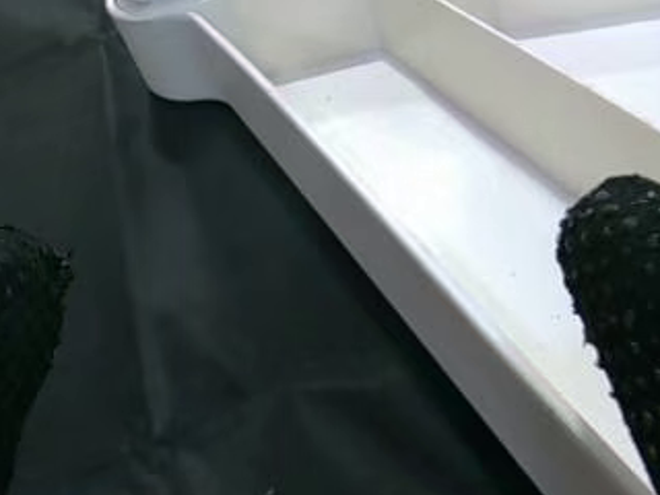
Is distance camera to the spot at (578, 36) smaller than 42 cm?

Yes.

distance from camera to the spot at (242, 176)?

I'd say 22 cm.

I need to know: is the spot at (100, 184) over 10 cm from the camera?

Yes.

Checking: how far is the spot at (267, 87) from my camera right now?

The depth is 20 cm.

What distance separates the spot at (116, 170) from the camera?

It's about 24 cm away.

Range to the spot at (147, 289)?

Looks like 20 cm.

distance from camera to the spot at (83, 227)?

The spot at (83, 227) sits about 23 cm away.

